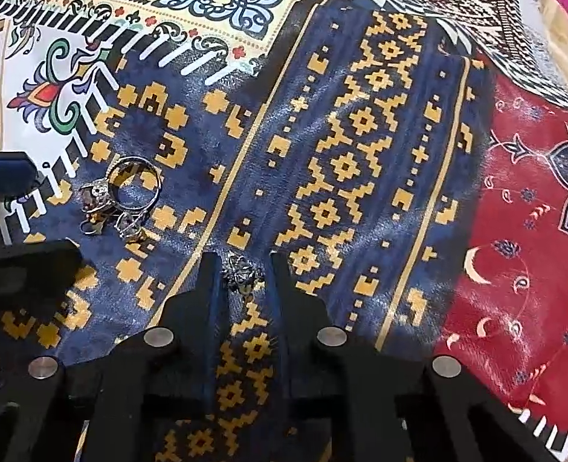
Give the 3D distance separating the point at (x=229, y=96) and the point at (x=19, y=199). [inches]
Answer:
Looks like 3.6 in.
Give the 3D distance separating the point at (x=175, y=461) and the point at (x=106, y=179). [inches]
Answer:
Looks like 4.0 in.
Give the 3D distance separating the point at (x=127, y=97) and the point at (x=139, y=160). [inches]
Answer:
Looks like 1.1 in.
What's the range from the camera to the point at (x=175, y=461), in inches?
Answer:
About 3.7 in.
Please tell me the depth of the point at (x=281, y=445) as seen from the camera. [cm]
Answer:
9.0 cm, roughly.
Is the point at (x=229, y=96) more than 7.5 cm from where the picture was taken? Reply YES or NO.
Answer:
YES
